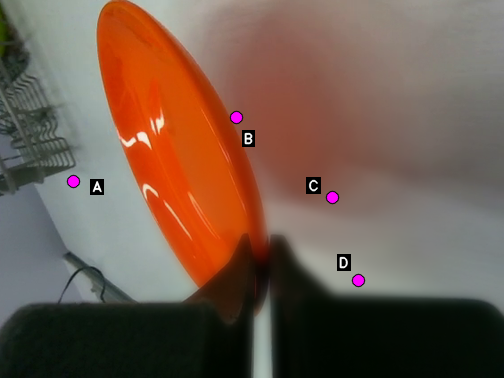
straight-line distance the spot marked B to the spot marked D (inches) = 5.0
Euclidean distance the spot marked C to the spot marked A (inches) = 19.8
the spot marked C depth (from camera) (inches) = 7.7
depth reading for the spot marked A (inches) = 22.5
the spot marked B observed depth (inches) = 8.8
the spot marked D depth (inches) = 8.1
